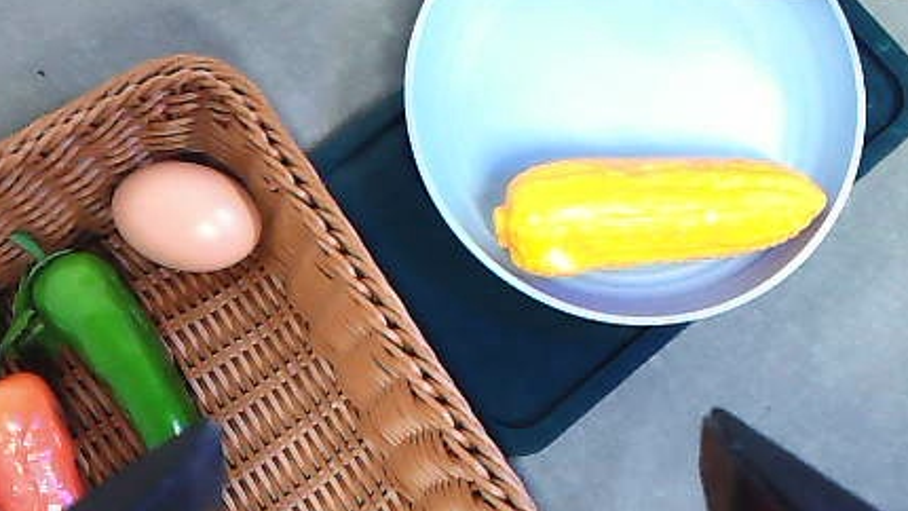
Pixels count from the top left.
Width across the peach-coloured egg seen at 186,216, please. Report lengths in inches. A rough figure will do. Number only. 2
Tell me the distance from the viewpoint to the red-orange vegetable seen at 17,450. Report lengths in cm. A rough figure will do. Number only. 36
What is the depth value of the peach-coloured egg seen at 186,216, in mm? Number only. 379
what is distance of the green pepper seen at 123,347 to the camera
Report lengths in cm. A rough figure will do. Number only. 37
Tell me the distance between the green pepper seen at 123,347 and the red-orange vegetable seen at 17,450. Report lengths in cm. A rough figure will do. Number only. 5
